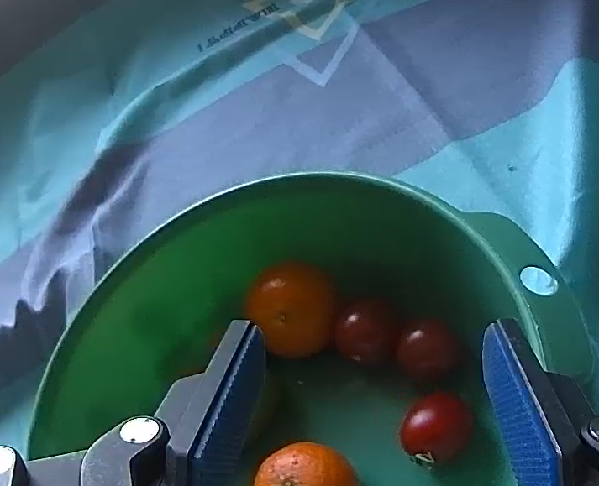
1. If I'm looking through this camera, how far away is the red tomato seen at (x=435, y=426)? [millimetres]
178 millimetres
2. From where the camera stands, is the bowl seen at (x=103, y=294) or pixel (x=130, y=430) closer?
Pixel (x=130, y=430)
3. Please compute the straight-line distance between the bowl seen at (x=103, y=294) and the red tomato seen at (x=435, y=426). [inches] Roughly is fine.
6 inches
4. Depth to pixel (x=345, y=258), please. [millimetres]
223 millimetres
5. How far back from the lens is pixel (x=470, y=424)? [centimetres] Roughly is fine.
18 centimetres
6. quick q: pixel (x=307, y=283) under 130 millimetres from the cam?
No
